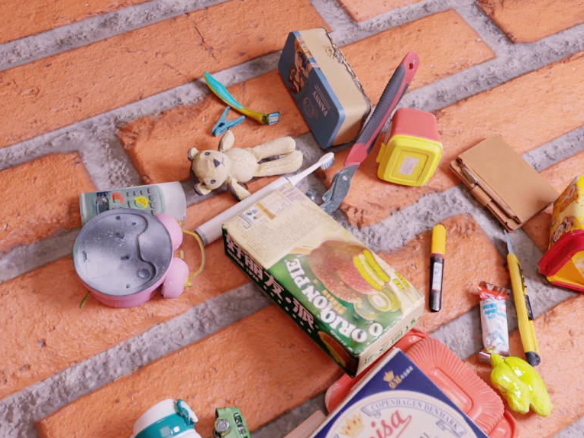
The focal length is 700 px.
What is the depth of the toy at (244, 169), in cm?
93.9
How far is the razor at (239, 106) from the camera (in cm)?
101.9
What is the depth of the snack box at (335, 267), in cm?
84.1
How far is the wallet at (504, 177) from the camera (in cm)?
99.7
